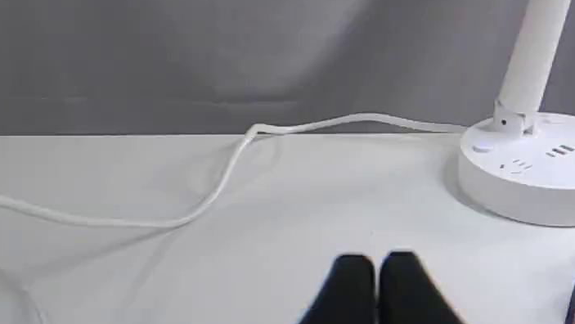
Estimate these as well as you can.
[request] the depth at the spot at <121, 74>?
A: 9 ft
B: 5 ft
[reply] B
[request] the depth at the spot at <101, 96>?
A: 5 ft
B: 3 ft
C: 2 ft
[reply] A
